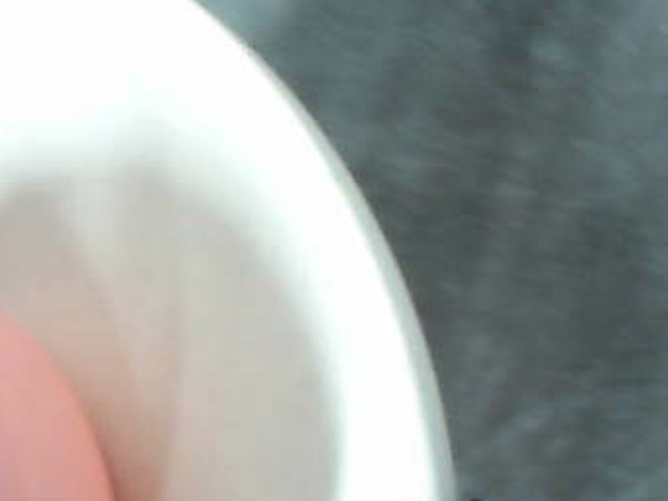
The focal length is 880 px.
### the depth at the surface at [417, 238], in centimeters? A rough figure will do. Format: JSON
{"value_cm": 22}

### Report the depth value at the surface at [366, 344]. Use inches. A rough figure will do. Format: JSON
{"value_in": 5}

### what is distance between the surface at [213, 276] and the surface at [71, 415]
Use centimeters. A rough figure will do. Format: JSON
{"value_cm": 3}

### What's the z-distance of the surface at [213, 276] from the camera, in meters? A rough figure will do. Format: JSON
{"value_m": 0.16}

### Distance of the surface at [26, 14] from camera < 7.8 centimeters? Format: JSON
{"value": false}

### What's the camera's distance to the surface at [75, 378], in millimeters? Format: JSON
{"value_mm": 181}

